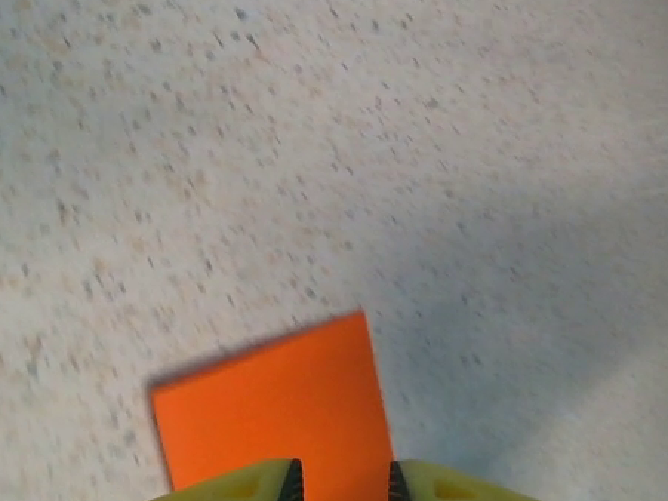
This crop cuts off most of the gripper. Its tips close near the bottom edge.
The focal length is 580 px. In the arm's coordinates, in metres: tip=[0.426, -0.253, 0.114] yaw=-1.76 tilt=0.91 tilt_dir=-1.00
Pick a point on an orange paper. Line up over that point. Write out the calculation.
Orange paper: at (299, 396)
Spot straight below the gripper: (105, 418)
Offset right in the picture: about 0.073 m
Offset up in the picture: about 0.002 m
Picture right, in the arm's axes = (cos(yaw), sin(yaw)) = (cos(-1.76), sin(-1.76)) = (-0.188, -0.982)
Picture up, in the arm's axes = (-sin(yaw), cos(yaw)) = (0.982, -0.188)
Move = offset right * picture right + offset up * picture up = 0.073 * (-0.188, -0.982) + 0.002 * (0.982, -0.188) = (-0.012, -0.072) m
Goal = tip + move = (0.426, -0.253) + (-0.012, -0.072) = (0.414, -0.325) m
Length of the move = sqrt((-0.012)^2 + (-0.072)^2) = 0.073 m
Already lined up (within 0.02 m)? 0.073 >= 0.02, so no
